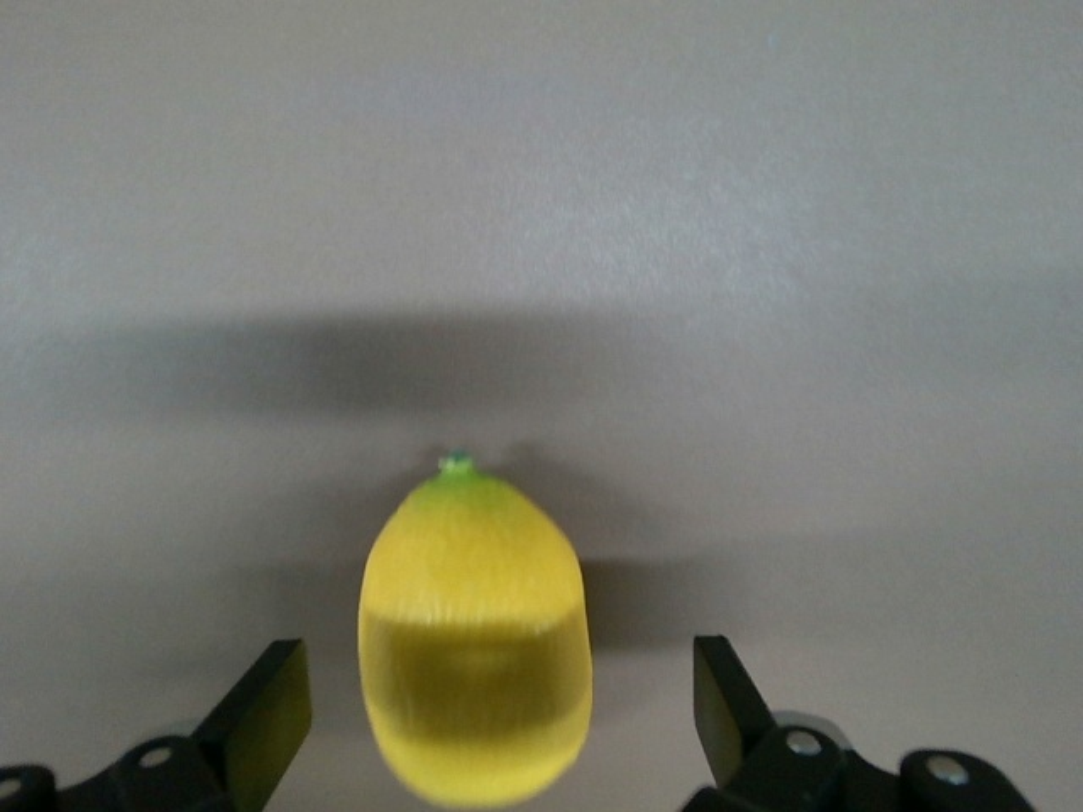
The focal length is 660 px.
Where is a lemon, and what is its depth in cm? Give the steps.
Position in the image: (471, 613)
Edge pixels: (359, 630), (586, 630)
Size in the image = 586 - 359 = 227 px
Real size ≈ 5.6 cm
Depth = focal length · real size / size in the image = 660 · 5.6 / 227 = 16.3 cm
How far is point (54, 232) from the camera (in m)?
0.18
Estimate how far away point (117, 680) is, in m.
0.20
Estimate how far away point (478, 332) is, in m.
0.19
